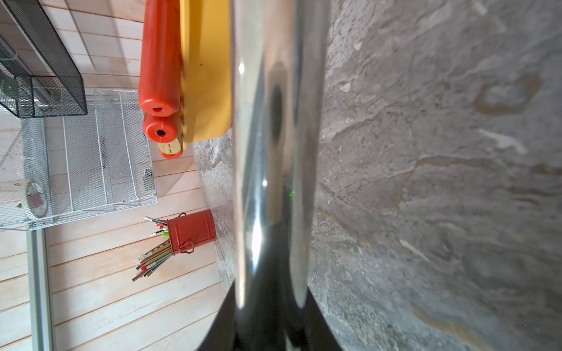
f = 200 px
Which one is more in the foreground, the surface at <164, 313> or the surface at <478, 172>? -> the surface at <478, 172>
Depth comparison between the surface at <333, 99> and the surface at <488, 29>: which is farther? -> the surface at <333, 99>
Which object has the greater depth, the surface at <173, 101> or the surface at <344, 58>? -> the surface at <173, 101>
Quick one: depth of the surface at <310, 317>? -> 63 mm
